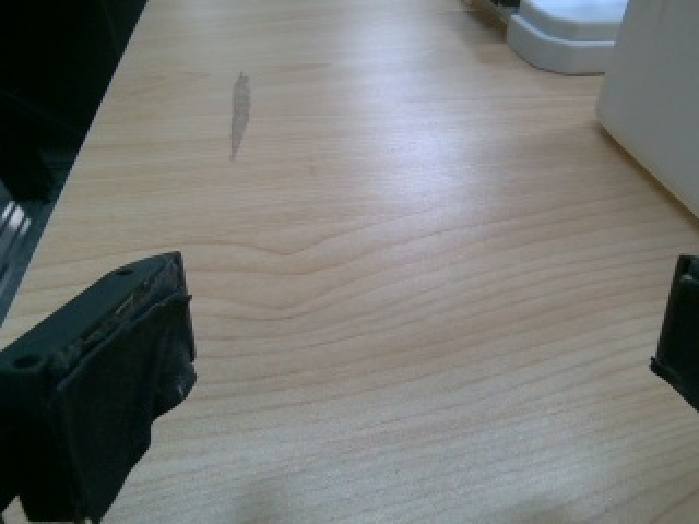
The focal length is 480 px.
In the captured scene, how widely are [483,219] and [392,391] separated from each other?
83 mm

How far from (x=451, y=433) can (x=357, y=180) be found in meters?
0.114

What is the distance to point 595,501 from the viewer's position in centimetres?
10.8

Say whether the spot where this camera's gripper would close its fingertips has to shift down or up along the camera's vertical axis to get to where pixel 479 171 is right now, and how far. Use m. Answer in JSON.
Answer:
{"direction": "up", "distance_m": 0.047}

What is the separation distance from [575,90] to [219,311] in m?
0.230

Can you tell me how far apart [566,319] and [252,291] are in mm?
101

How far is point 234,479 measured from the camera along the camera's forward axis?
0.376 feet

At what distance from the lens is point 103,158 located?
0.216 metres

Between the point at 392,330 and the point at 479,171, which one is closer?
the point at 392,330

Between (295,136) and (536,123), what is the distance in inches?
4.70

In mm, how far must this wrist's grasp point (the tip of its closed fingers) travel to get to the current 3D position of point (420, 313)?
38

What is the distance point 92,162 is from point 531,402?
20.1cm

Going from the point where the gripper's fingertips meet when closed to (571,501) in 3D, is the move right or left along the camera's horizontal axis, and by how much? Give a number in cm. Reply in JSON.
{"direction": "right", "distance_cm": 3.6}

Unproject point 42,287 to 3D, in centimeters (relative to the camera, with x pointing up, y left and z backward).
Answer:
(-0.8, 10.1, -16.1)

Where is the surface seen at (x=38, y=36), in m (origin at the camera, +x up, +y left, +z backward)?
(0.450, 0.618, -0.974)

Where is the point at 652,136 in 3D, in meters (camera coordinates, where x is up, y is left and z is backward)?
(0.054, -0.130, -0.195)

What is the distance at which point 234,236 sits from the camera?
0.177 metres

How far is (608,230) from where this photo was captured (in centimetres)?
17.5

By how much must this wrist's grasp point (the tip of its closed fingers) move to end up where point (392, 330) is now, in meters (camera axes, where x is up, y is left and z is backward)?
(-0.013, 0.003, -0.032)

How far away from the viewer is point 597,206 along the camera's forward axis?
18.5 cm

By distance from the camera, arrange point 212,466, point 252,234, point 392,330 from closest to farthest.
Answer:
1. point 212,466
2. point 392,330
3. point 252,234

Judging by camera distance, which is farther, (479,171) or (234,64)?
(234,64)

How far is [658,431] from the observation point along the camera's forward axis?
11.9 centimetres

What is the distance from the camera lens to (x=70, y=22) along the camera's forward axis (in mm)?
972

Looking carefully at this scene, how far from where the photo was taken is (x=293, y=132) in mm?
229

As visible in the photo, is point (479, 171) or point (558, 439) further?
point (479, 171)

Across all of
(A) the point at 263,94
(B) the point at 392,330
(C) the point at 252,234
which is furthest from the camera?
(A) the point at 263,94
